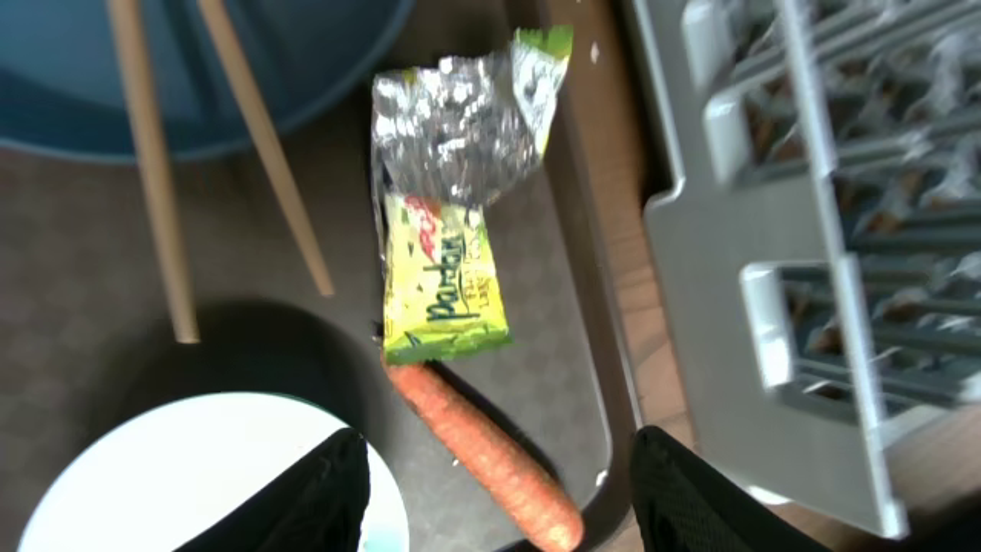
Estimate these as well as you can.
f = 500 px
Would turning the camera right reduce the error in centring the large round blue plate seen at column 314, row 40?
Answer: no
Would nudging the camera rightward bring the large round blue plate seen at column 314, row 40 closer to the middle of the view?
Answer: no
